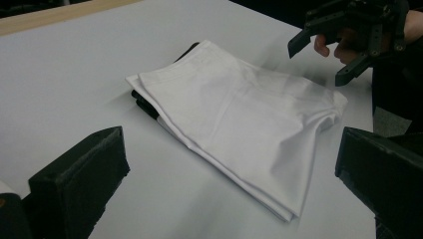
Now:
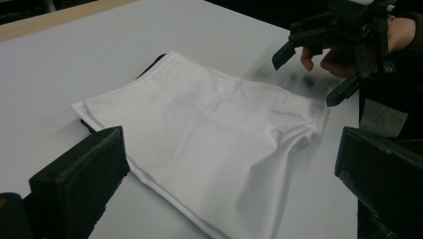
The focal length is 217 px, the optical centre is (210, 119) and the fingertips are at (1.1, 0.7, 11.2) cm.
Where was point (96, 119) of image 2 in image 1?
[148, 92]
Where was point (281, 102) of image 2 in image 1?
[304, 89]
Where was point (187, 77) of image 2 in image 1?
[219, 63]
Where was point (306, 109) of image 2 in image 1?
[327, 96]
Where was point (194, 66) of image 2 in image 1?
[225, 54]
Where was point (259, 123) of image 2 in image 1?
[286, 107]
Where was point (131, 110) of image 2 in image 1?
[174, 87]
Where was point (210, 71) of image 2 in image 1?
[238, 59]
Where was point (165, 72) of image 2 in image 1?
[201, 57]
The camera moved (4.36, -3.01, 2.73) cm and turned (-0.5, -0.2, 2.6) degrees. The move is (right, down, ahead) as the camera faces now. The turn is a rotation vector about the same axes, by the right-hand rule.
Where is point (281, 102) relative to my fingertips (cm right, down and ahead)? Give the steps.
Match in image 1: (304, 89)
Lens distortion: small
Without the rotation = (304, 89) rotated by (0.5, 0.2, -2.6) degrees = (304, 83)
Disparity in x = 304 - 281 = 23 px
Pixels from centre = 304 - 210 = 94 px
Depth = (focal length * move right - pixels from centre * move ahead) / disparity = (217 * 4.36 - 94 * 2.73) / 23 = (946.12 - 256.62) / 23 = 689.5 / 23 = 30.0 cm
Right of the camera = (x - centre x) * depth / focal length = (281 - 210) * 30.0 / 217 = 9.8 cm
Down from the camera = (y - centre y) * depth / focal length = (102 - 119) * 30.0 / 217 = -2.4 cm
Offset = (right, down, depth) - fingertips = (9.8, -2.4, 30.0) - (1.1, 0.7, 11.2) = (8.7, -3.1, 18.8) cm
Between the fingers? no
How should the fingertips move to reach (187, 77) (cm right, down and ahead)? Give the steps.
Match in image 1: (219, 63)
Lens distortion: small
Without the rotation = (219, 63) rotated by (0.5, 0.2, -2.6) degrees = (217, 61)
Disparity in x = 217 - 187 = 30 px
Pixels from centre = 217 - 210 = 7 px
Depth = (focal length * move right - pixels from centre * move ahead) / disparity = (217 * 4.36 - 7 * 2.73) / 30 = (946.12 - 19.11) / 30 = 927.01 / 30 = 30.9 cm
Right of the camera = (x - centre x) * depth / focal length = (187 - 210) * 30.9 / 217 = -3.3 cm
Down from the camera = (y - centre y) * depth / focal length = (77 - 119) * 30.9 / 217 = -6.0 cm
Offset = (right, down, depth) - fingertips = (-3.3, -6.0, 30.9) - (1.1, 0.7, 11.2) = (-4.4, -6.7, 19.7) cm
Between the fingers? no
